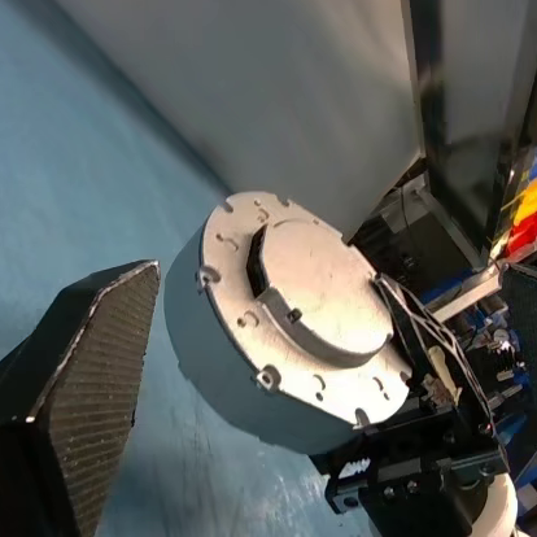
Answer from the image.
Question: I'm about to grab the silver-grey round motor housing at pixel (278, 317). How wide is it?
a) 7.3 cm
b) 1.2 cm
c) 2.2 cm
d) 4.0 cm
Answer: a)

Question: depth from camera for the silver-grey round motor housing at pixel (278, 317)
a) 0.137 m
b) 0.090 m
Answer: a)

